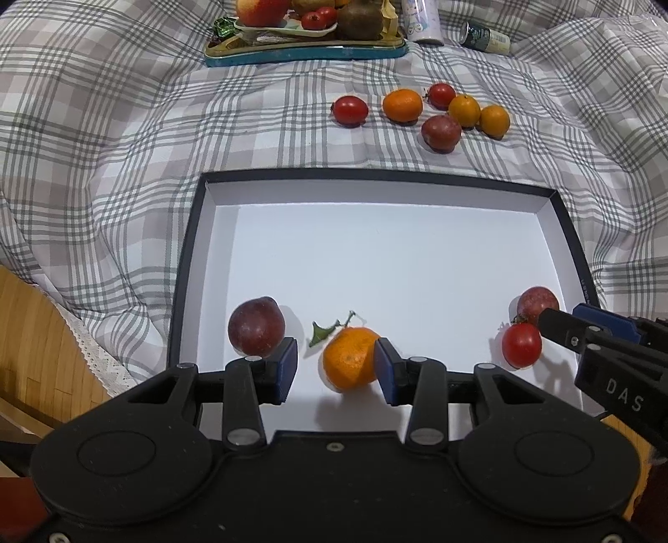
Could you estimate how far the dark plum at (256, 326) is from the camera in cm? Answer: 18.4 centimeters
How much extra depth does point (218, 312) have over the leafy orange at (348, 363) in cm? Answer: 4.5 centimeters
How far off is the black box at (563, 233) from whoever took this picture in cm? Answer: 24.3 centimeters
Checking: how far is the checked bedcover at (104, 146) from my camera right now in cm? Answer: 29.9 centimeters
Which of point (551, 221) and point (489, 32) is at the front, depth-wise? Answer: point (551, 221)
